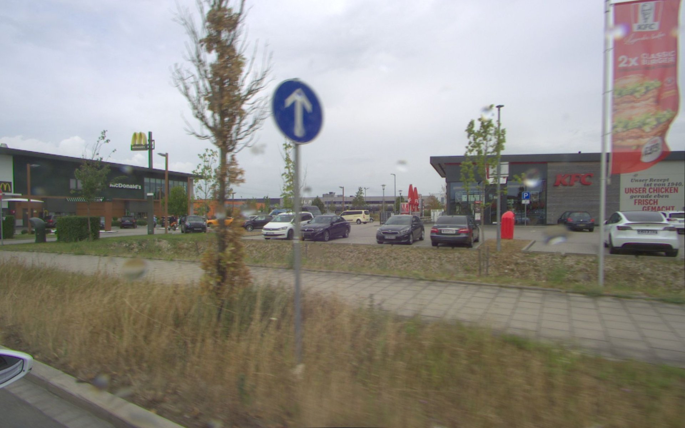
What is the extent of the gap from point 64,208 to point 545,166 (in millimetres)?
58461

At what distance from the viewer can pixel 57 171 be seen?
48.4 m

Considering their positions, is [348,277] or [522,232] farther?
[522,232]

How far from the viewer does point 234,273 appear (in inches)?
165

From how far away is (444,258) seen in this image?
1474 cm

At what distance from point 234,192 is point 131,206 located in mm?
63168

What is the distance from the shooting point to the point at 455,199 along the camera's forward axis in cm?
3433

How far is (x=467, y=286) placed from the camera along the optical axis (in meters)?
6.88

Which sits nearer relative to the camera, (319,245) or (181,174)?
(319,245)

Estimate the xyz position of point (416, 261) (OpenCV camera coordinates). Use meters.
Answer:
(3.15, 1.70, 14.93)

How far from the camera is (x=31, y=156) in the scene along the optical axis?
1764 inches

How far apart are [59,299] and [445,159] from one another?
32455 millimetres

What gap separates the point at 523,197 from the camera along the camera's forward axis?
31105mm

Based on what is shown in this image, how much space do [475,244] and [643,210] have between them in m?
21.6

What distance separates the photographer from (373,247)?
1705 centimetres

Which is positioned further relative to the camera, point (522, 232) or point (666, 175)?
point (666, 175)

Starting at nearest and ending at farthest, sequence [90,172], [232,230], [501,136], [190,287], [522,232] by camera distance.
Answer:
[232,230] → [190,287] → [501,136] → [90,172] → [522,232]

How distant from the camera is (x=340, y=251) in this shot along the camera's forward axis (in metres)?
17.0

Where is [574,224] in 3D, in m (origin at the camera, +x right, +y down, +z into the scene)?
(16.78, 0.26, 25.32)

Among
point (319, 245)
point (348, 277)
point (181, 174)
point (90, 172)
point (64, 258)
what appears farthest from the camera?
point (181, 174)

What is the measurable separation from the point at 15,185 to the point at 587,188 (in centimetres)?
6373

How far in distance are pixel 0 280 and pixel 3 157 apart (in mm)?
49236

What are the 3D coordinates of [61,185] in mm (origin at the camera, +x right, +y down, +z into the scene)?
(-39193, -4743, 48778)
